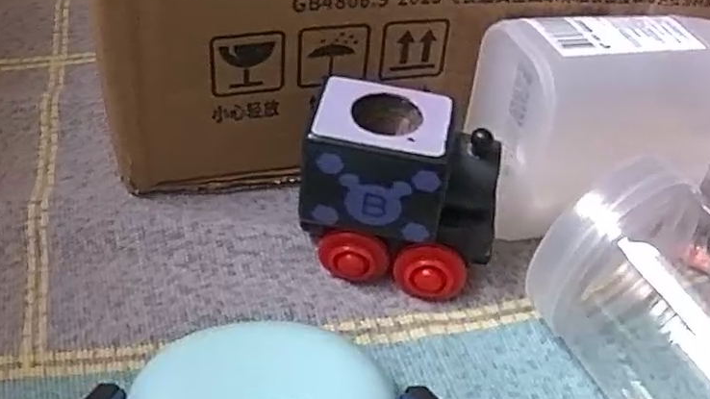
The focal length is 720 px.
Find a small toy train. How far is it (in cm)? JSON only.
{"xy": [398, 195], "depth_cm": 16.8}
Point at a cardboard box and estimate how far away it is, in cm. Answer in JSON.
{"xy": [216, 43], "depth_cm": 18.3}
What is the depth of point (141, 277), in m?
0.194
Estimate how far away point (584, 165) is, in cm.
17.8
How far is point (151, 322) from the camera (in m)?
0.183
